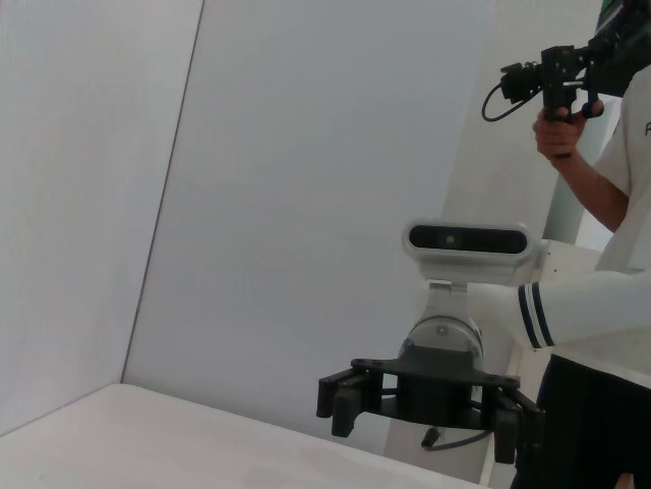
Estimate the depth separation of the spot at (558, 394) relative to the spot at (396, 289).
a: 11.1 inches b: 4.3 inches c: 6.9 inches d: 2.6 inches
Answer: a
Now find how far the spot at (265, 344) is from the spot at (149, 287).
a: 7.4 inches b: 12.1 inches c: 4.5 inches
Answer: a
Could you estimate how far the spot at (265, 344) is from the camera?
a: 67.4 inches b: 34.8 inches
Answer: b
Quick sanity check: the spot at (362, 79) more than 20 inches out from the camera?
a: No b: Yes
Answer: b
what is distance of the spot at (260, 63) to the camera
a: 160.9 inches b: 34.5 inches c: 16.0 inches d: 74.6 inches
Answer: b
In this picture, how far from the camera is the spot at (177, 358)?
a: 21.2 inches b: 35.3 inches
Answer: b
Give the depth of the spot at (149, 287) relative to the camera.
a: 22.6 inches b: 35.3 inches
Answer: b
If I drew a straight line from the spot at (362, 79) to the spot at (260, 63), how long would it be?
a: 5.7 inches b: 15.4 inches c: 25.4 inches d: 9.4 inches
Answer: a
